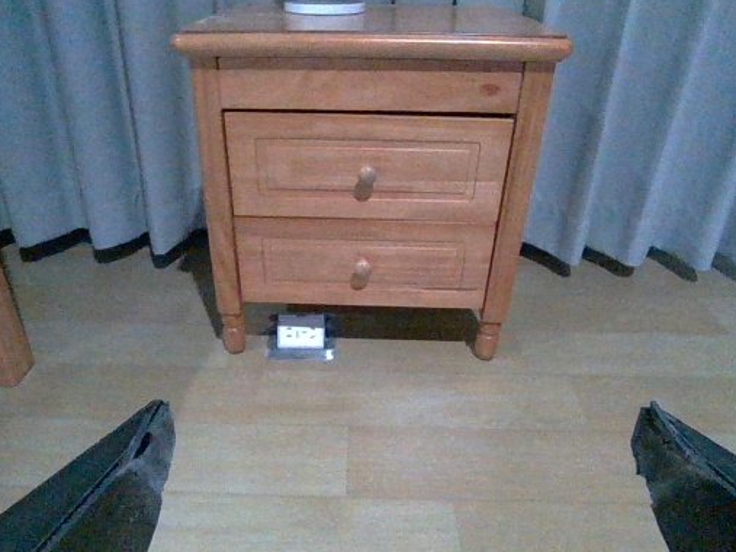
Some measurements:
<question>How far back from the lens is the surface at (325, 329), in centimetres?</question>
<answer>Around 97 centimetres.</answer>
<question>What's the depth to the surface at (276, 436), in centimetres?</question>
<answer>Around 79 centimetres.</answer>
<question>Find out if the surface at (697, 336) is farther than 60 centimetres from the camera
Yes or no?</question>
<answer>Yes.</answer>
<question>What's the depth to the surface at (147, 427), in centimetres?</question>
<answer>Around 9 centimetres.</answer>
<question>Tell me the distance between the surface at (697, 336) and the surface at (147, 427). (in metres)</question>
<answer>Around 1.15 metres.</answer>
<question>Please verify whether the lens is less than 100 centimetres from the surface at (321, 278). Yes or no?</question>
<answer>Yes.</answer>
